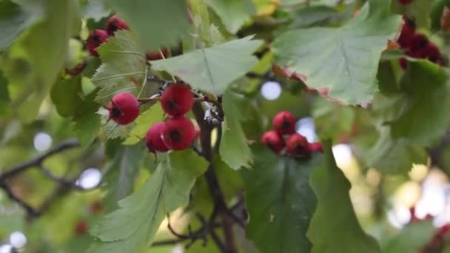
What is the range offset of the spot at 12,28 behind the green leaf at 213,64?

6.2 cm

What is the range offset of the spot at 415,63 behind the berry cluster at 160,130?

7.4 cm

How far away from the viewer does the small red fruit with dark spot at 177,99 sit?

38.8 cm

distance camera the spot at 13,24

41.5 cm

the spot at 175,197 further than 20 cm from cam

yes

